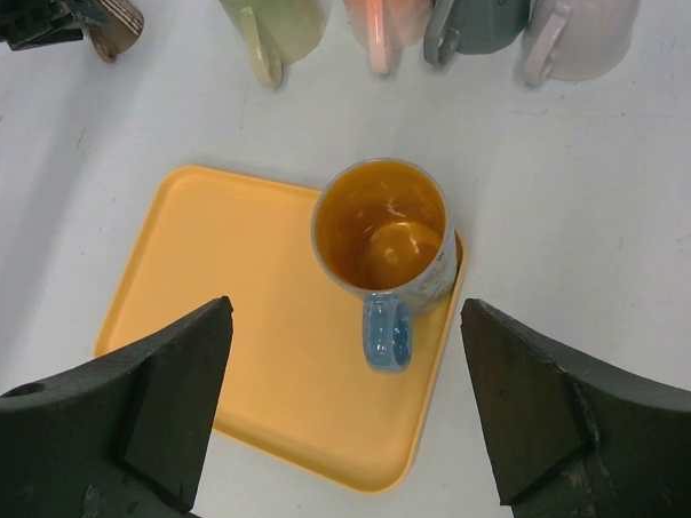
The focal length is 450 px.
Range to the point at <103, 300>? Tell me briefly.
It's roughly 45.0 centimetres from the lens.
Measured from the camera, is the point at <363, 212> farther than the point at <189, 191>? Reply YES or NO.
NO
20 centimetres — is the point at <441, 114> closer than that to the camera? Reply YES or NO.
NO
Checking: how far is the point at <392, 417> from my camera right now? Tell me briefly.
Depth: 34.5 centimetres.
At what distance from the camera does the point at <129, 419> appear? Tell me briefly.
8.2 centimetres, roughly.
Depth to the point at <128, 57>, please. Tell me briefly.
Roughly 53.0 centimetres.
